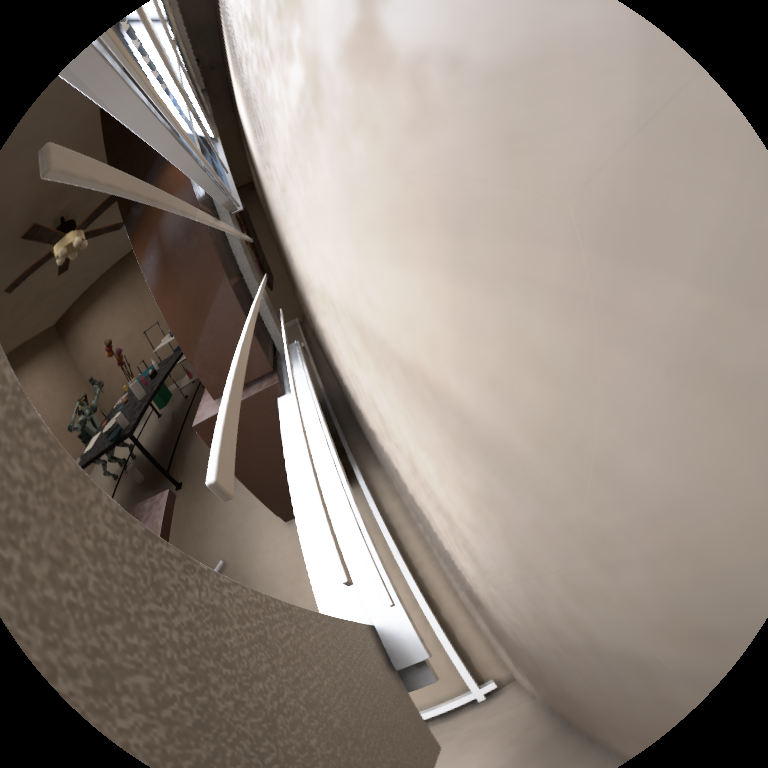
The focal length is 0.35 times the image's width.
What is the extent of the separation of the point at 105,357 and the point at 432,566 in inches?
244.04

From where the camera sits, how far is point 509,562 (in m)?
0.155

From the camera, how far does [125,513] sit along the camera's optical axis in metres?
0.085

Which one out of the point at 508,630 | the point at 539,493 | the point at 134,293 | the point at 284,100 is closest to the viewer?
the point at 539,493

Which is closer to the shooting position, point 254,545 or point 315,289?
point 315,289

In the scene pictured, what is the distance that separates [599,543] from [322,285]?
0.468 metres

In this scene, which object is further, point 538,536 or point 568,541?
point 538,536

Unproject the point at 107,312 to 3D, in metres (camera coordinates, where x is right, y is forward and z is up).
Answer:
(-5.052, 2.963, 1.306)

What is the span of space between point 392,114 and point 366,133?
0.026 metres

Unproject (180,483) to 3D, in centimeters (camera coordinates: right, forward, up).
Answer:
(-192.0, 193.1, -93.9)

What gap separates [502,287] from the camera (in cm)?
6.8

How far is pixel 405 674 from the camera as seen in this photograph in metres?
0.263

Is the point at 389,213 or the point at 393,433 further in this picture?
the point at 393,433

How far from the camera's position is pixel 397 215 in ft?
0.329

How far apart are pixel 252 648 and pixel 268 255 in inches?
190.89

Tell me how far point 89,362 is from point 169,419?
2850 millimetres

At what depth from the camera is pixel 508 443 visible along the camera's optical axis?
10.2cm

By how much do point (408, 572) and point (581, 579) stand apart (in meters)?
1.193

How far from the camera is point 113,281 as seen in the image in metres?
2.809

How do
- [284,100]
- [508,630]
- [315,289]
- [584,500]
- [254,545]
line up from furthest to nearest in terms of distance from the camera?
[254,545] → [315,289] → [508,630] → [284,100] → [584,500]

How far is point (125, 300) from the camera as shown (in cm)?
307.8

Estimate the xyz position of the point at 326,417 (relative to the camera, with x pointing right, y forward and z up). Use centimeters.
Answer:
(-47.6, 219.7, -27.7)

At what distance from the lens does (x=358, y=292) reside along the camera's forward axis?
0.225 m
